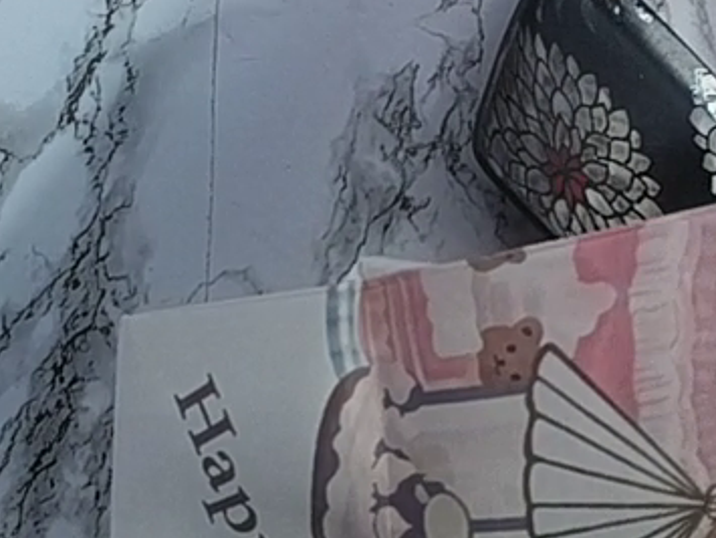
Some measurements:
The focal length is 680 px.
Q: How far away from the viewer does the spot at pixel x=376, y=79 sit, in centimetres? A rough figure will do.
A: 27 centimetres
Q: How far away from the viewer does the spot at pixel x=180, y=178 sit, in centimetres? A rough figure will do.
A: 21 centimetres
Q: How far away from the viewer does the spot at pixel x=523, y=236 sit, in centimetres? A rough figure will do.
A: 28 centimetres
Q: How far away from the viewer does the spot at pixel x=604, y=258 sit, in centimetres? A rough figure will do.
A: 9 centimetres
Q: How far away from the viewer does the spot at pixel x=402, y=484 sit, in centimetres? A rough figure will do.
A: 10 centimetres
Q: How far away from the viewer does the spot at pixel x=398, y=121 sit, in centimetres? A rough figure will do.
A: 26 centimetres
